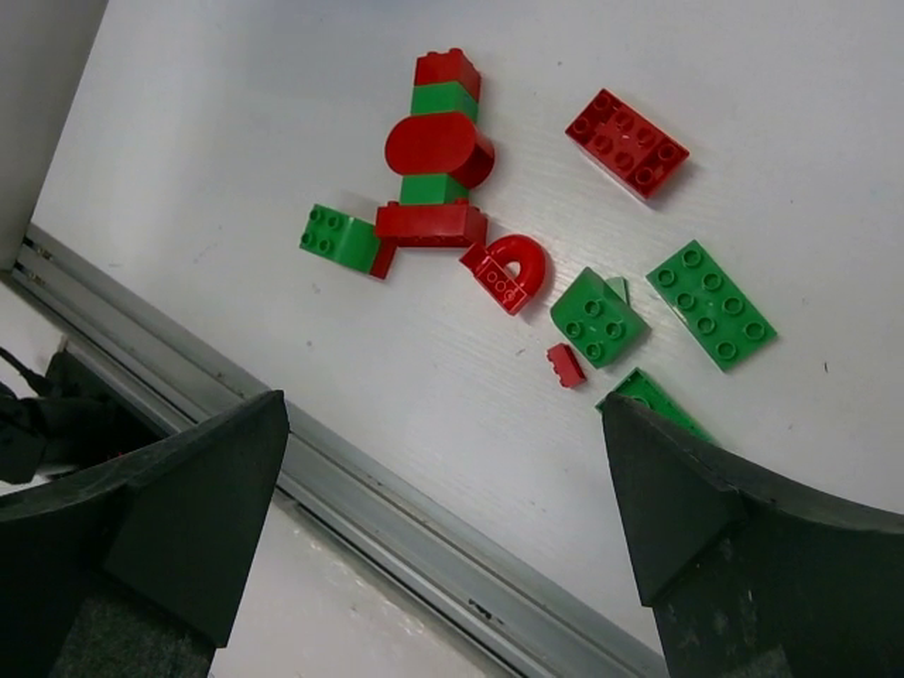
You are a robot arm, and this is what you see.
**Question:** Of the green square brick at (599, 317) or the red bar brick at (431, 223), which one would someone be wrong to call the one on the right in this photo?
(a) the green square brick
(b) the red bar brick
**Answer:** (b)

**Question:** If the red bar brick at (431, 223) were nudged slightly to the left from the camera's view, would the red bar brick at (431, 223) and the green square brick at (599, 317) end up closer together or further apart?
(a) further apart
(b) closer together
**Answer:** (a)

